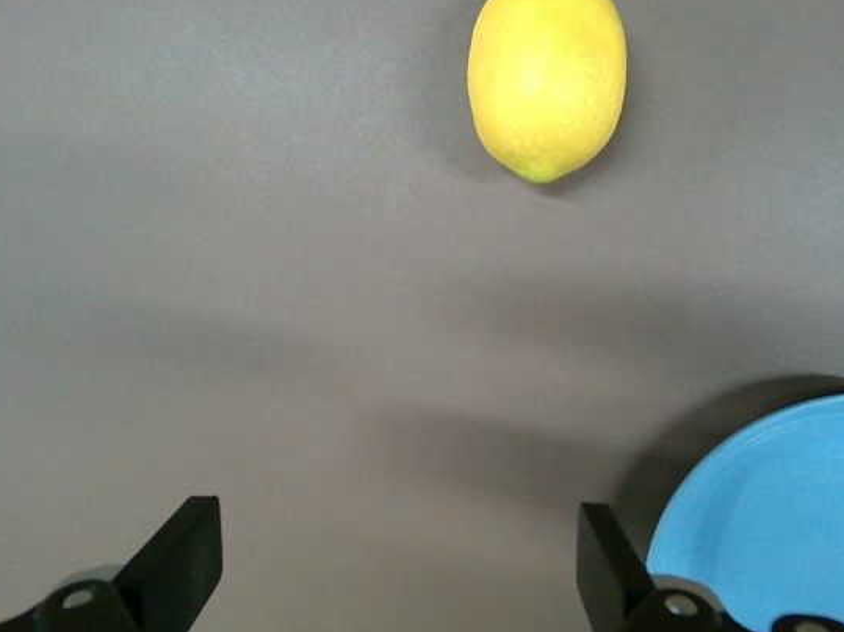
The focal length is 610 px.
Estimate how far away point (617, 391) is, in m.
0.301
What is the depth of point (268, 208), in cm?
30.1
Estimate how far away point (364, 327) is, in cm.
30.7
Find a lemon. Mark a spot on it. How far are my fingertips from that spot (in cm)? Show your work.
Where the fingertips would meet: pixel (400, 531), depth ≈ 16.4 cm
Lemon: pixel (547, 53), depth ≈ 21.1 cm
Forward = object depth - fingertip depth = 21.1 - 16.4 = 4.7 cm
Right of the fingertips ≈ 4.8 cm
Down from the fingertips ≈ -14.9 cm
Total distance = sqrt(forward^2 + right^2 + down^2) = sqrt(4.7^2 + 4.8^2 + (-14.9)^2) = 16.3 cm
